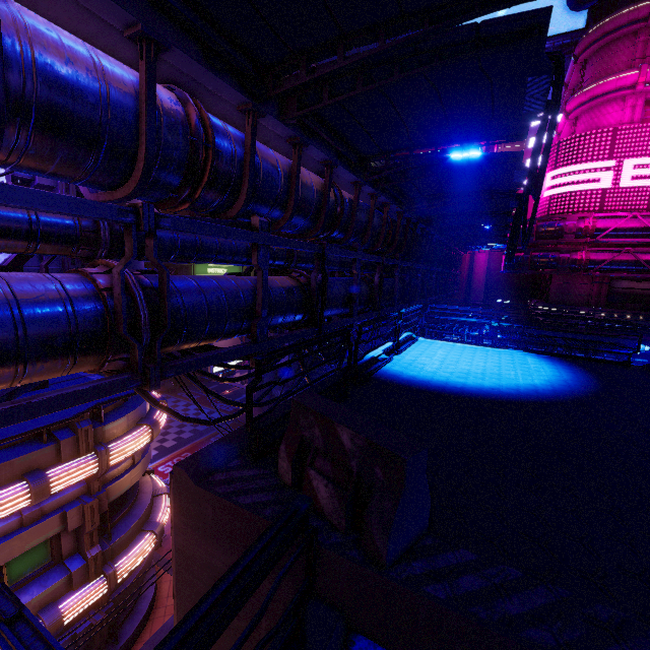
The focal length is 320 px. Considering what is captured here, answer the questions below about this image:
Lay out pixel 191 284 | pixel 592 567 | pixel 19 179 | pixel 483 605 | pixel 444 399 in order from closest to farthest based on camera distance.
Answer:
pixel 483 605 < pixel 592 567 < pixel 191 284 < pixel 444 399 < pixel 19 179

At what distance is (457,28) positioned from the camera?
14.9 ft

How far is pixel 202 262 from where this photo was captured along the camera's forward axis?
6.68m

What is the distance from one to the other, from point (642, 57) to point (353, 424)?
39.9 m

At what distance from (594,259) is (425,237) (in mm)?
14772

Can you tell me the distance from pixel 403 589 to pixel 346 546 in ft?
1.69

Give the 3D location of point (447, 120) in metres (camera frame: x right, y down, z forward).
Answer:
(2.67, -4.47, 7.10)

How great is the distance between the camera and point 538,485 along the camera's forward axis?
143 inches

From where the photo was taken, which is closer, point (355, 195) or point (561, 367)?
point (561, 367)

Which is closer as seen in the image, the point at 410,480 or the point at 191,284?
the point at 410,480

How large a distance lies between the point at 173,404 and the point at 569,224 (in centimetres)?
4243

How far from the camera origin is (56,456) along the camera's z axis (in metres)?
10.1

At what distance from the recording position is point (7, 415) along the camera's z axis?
326 cm

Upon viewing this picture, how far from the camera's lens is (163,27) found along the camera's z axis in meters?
4.04

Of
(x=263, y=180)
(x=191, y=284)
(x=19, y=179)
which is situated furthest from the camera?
(x=19, y=179)

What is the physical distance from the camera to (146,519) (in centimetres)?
1396

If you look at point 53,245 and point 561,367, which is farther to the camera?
point 561,367

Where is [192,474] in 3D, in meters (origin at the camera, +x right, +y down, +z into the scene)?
(-1.40, 1.58, 3.42)

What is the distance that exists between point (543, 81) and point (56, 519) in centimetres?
1660

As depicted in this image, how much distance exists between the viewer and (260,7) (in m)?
4.18

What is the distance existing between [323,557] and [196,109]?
19.8ft

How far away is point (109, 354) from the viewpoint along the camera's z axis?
435cm

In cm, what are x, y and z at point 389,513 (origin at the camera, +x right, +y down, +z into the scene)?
(49, 144, 249)
